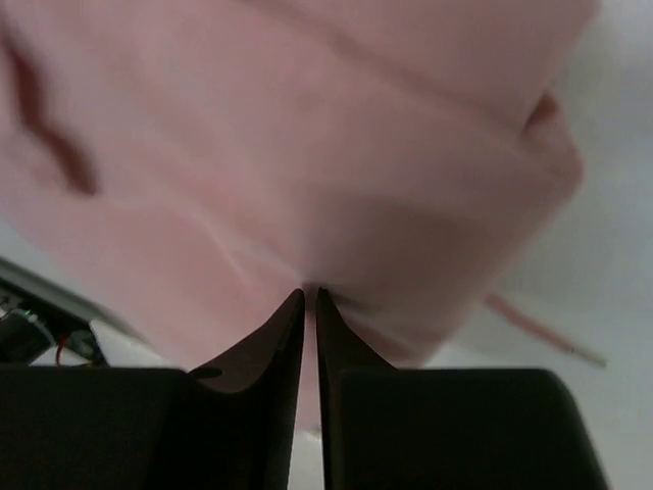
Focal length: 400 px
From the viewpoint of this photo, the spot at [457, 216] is 5.4 inches away.
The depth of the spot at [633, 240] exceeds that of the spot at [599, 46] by 1.2 inches.
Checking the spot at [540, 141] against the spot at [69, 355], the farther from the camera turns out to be the spot at [69, 355].
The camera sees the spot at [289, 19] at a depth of 5.0 inches.
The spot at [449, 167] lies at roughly 5.0 inches from the camera.
